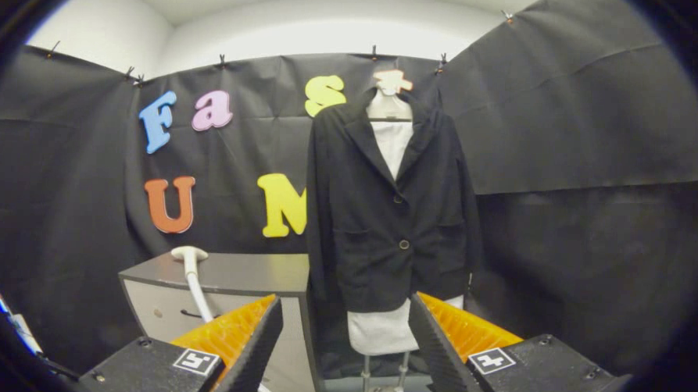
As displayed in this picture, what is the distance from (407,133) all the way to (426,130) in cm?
5.5

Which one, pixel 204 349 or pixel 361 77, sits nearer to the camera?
pixel 204 349

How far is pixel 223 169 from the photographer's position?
1026 millimetres

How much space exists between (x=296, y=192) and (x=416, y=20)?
140.8 centimetres

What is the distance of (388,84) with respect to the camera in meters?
1.114

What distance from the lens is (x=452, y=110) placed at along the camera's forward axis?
1004 mm

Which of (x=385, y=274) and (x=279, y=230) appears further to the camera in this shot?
(x=279, y=230)

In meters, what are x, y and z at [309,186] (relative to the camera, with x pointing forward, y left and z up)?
(0.653, 0.104, 0.032)

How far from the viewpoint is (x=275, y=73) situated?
1.051 metres

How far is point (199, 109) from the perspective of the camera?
996 mm

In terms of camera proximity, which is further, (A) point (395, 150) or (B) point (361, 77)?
(B) point (361, 77)

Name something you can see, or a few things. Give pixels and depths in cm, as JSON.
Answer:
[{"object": "black blazer", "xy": [390, 211], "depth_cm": 62.6}, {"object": "white dress form", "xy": [390, 142], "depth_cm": 63.6}, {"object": "grey cabinet", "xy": [216, 282], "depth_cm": 49.1}]

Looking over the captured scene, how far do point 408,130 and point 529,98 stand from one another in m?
0.467

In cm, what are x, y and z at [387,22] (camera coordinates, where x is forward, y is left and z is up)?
(113.5, -22.7, 119.4)

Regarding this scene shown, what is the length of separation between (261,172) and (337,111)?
55.7cm

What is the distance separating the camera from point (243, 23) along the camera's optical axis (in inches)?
41.35

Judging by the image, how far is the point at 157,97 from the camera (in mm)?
950

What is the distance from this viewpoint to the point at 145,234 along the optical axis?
0.940 metres
